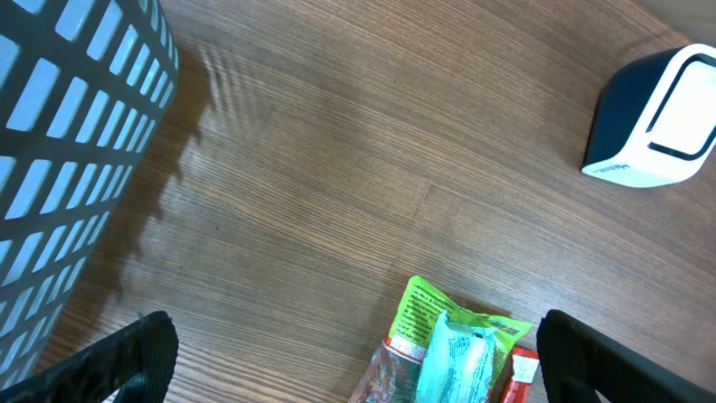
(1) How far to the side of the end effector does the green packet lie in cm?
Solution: right: 5.9 centimeters
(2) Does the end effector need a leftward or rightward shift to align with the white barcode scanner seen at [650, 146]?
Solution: right
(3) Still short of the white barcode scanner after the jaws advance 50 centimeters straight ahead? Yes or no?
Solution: no
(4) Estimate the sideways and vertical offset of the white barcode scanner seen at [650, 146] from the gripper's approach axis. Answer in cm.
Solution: right: 26.4 centimeters, down: 2.5 centimeters
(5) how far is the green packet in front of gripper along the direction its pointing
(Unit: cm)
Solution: around 19.0 centimeters
